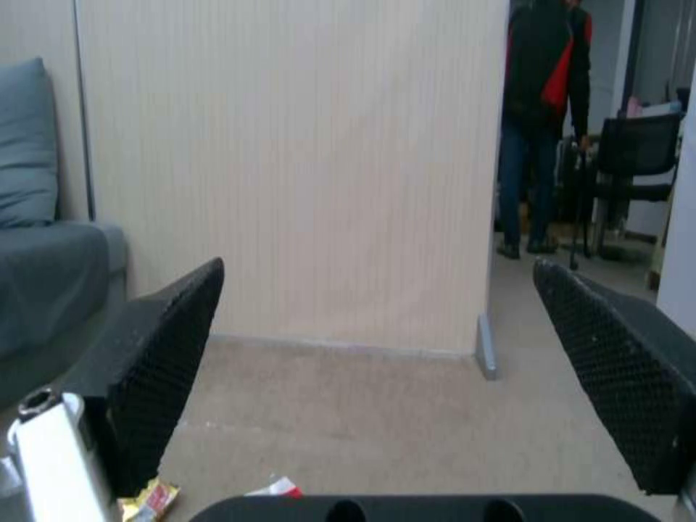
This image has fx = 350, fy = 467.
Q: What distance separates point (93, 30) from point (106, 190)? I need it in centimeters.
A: 37.1
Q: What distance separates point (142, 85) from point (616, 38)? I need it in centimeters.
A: 690.0
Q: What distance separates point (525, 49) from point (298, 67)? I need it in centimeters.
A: 196.2
